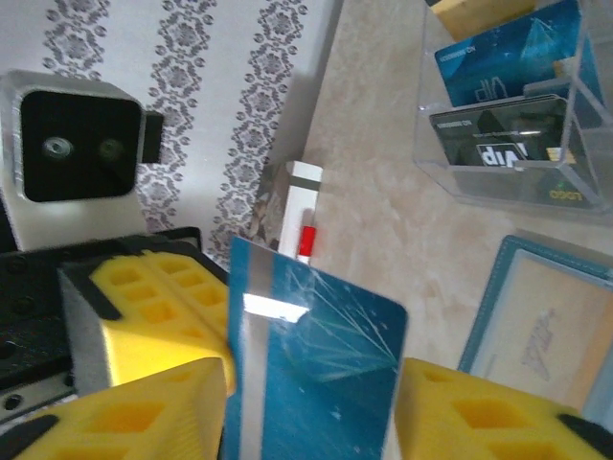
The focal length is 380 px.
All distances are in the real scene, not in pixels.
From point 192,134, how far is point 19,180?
490 millimetres

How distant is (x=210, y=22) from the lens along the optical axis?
1.791 feet

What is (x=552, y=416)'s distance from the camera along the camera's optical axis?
6.2 cm

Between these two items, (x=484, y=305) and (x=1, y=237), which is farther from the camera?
(x=484, y=305)

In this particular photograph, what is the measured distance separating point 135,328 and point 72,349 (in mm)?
50

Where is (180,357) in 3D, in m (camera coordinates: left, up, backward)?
(0.036, -0.035, -0.107)

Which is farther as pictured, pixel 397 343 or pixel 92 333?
pixel 92 333

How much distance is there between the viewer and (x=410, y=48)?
351 millimetres

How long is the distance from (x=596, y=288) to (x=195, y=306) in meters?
0.168

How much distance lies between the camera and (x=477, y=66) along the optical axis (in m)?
0.198

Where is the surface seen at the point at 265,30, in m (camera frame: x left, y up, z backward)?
(0.062, 0.311, -0.571)

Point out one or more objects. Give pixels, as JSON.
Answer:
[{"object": "clear stand", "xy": [460, 182]}]

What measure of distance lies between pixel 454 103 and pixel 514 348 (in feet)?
0.471

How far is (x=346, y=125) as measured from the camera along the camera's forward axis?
458 millimetres

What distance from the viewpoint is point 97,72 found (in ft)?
1.718

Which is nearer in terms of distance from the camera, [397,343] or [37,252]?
[397,343]

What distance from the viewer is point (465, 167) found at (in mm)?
223

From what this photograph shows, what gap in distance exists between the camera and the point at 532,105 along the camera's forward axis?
0.165m
